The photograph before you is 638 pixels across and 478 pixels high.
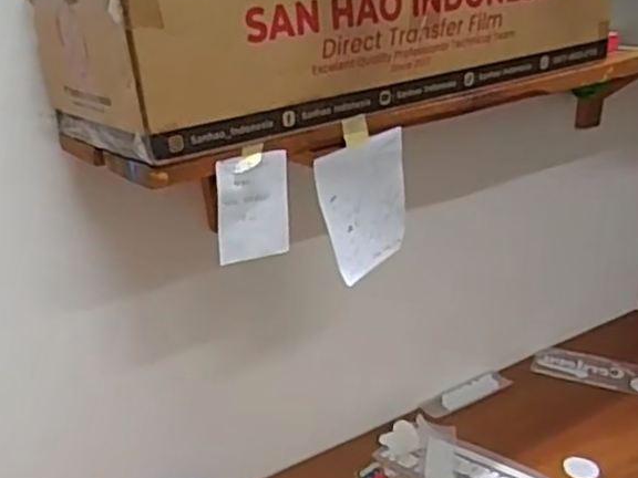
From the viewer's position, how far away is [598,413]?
140.7 cm

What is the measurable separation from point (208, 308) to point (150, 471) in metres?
0.280

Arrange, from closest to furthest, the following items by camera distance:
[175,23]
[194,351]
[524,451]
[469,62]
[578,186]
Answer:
[175,23] → [469,62] → [194,351] → [524,451] → [578,186]

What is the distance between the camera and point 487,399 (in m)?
1.450

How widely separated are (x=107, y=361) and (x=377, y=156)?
0.537 metres

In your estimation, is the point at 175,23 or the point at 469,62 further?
the point at 469,62

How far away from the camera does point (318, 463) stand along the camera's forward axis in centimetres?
129.1

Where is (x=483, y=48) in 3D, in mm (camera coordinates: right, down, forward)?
(183, -212, 866)

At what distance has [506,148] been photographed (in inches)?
58.20

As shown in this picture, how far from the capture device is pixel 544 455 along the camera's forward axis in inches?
50.89

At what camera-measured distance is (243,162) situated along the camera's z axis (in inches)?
28.69

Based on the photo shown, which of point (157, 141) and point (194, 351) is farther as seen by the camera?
point (194, 351)

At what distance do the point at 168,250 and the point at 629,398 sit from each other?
92.9 centimetres

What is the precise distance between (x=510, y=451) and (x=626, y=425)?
0.772 ft

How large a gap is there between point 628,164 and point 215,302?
0.989 metres

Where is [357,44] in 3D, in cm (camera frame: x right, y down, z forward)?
(3.7, -19.3, 76.7)

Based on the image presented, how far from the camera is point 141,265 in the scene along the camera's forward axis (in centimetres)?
109.0

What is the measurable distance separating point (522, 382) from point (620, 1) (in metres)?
0.762

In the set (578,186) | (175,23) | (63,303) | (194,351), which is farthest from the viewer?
(578,186)

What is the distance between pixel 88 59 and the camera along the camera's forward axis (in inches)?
28.90

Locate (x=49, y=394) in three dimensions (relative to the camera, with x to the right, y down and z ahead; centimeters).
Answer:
(-39.0, 22.4, 104.0)

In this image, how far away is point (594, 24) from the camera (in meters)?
0.957

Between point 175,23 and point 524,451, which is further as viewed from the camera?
point 524,451
